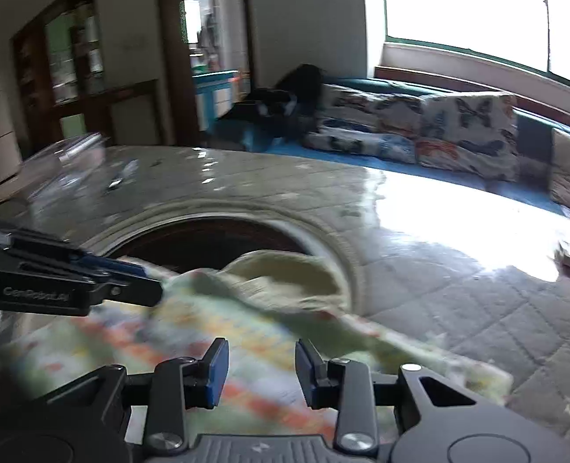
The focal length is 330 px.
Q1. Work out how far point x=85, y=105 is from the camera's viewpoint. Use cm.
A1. It's 233.9 centimeters away.

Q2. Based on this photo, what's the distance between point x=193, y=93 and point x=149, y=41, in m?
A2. It comes to 0.629 meters.

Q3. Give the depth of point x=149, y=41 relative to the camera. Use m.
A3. Looks like 2.255 meters.

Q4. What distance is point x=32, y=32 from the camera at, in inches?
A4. I'd say 104.1 inches.

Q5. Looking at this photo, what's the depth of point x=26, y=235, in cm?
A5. Approximately 16.8 centimeters.

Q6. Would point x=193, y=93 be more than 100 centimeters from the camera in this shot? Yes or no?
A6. yes

